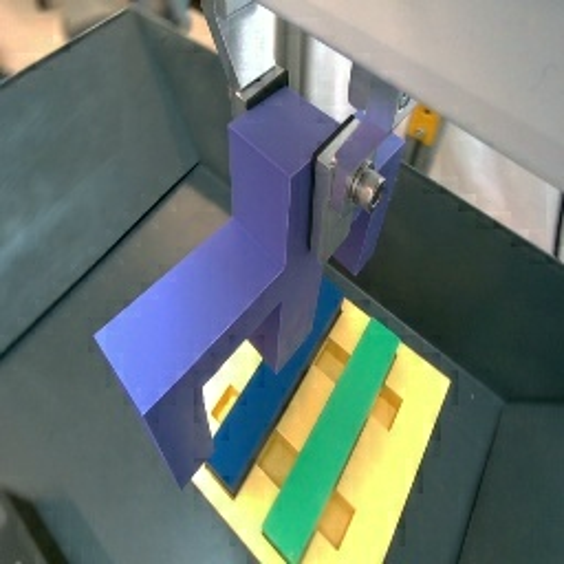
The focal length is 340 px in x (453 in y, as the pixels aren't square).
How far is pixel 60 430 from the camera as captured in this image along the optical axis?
40.2 centimetres

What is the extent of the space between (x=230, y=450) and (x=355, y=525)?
12.8cm

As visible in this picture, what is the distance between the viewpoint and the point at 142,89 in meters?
0.538

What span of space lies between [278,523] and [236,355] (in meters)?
0.142

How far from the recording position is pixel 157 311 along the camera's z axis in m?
0.121

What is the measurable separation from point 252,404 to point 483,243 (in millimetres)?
280

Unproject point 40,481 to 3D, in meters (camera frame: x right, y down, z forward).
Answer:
(-0.261, 0.167, 0.379)

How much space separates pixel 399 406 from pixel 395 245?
0.153 meters

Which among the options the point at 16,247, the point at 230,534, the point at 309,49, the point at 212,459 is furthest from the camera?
the point at 309,49

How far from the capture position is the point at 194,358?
11.5 cm

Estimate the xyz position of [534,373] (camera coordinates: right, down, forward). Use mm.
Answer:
(292, 78, 385)

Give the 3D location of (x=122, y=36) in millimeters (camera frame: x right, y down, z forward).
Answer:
(-234, -281, 520)

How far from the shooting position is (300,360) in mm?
361

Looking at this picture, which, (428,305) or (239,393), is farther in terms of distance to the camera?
(428,305)

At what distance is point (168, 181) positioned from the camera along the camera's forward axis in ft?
1.861

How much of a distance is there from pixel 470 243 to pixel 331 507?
0.262 m

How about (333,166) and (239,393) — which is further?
(239,393)

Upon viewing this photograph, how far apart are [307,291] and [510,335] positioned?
1.109 feet

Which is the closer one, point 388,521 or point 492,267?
point 388,521

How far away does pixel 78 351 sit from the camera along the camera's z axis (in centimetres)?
44.7

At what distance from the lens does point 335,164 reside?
4.44 inches

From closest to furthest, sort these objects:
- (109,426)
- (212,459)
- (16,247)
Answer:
(212,459), (109,426), (16,247)

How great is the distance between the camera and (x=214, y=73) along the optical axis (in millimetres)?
496
